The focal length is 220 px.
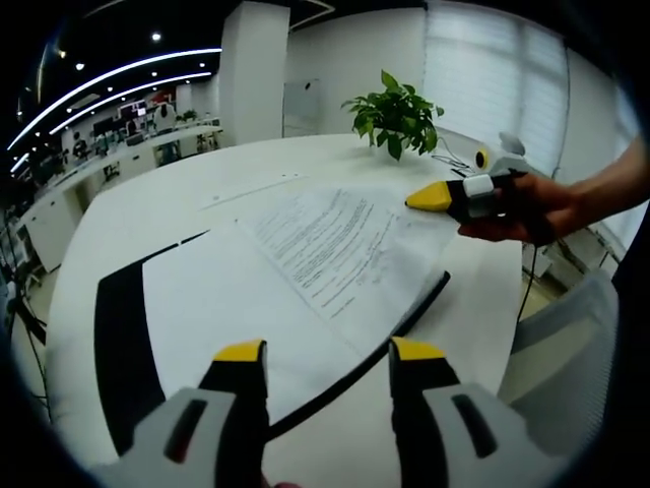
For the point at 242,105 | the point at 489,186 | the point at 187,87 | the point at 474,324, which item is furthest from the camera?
the point at 187,87

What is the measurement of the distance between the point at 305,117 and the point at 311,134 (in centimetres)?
32.1

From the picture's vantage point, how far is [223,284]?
24.0 centimetres

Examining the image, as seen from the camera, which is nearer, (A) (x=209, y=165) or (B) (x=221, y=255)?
(B) (x=221, y=255)

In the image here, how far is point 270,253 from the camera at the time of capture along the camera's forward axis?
0.948 ft

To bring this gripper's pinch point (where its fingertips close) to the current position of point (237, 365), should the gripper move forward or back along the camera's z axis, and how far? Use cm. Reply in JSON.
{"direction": "back", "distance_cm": 3.9}

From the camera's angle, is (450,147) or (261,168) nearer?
(261,168)

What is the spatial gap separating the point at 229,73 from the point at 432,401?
3.138 meters

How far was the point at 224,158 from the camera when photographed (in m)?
0.728

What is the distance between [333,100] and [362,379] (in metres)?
3.232

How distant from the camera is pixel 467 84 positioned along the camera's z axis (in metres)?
1.389

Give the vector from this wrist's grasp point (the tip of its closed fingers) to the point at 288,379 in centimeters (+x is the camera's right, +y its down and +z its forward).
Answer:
(-3.7, 6.0, 4.2)

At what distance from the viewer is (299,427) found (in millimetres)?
128

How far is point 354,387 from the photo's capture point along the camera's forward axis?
0.530 feet

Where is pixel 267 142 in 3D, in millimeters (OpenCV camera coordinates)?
(-300, -509, 968)

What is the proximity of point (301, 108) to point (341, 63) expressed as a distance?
3.299 feet

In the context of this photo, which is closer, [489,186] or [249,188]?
[489,186]

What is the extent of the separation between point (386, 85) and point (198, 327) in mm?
991

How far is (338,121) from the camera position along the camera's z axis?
8.817ft

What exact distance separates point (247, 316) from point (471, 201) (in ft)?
0.869

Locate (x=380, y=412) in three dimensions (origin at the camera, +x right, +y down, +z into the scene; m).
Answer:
(0.047, 0.148, 0.141)

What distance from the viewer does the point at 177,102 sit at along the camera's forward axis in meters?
4.423

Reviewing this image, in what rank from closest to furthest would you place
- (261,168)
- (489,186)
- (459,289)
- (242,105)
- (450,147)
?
(489,186) → (459,289) → (261,168) → (450,147) → (242,105)

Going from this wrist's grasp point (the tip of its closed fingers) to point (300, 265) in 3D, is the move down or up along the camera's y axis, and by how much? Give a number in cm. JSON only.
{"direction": "up", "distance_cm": 3.0}

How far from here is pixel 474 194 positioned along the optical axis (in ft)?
0.579

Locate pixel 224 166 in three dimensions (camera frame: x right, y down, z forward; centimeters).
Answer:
(-35.0, -26.6, 64.1)

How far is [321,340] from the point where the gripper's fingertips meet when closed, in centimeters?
8.4
